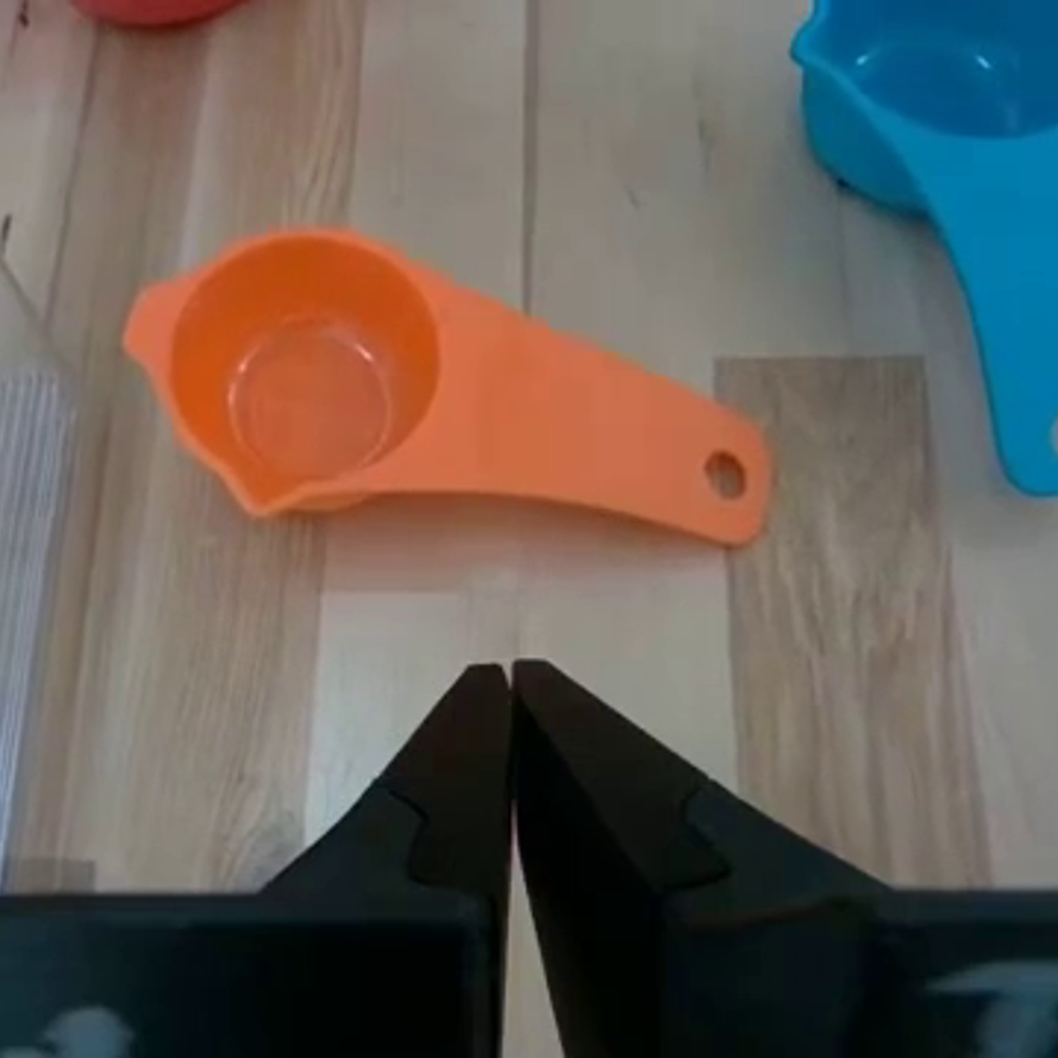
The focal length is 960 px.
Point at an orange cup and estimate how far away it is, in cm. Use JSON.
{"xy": [360, 383], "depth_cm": 21.7}
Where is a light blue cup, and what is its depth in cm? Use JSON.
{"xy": [968, 92], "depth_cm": 22.1}
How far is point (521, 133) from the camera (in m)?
0.24
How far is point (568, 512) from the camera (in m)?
0.21
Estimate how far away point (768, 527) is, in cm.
20.2
